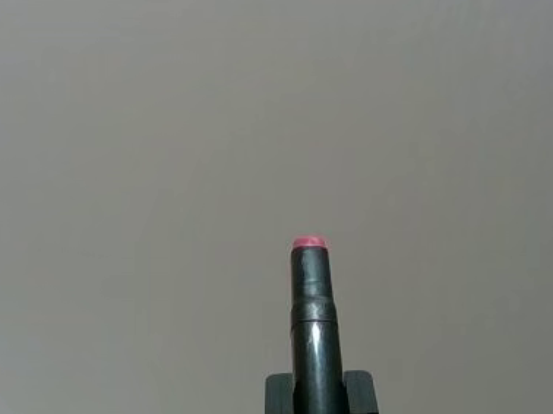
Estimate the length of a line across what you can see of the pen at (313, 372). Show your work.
Actual size: about 1.3 cm
Edges: (292, 373), (342, 371)
Size in pixels = sqrt((342 - 292)^2 + (373 - 371)^2) = 50 px
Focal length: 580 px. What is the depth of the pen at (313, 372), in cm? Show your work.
Depth = focal length * actual size / size in pixels = 580 * 1.3 / 50 = 15.1 cm
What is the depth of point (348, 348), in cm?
28.2
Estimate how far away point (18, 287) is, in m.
0.35
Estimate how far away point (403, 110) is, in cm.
27.2
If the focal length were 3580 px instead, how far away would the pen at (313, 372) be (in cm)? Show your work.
Depth = focal length * actual size / size in pixels = 3580 * 1.3 / 50 = 93.1 cm
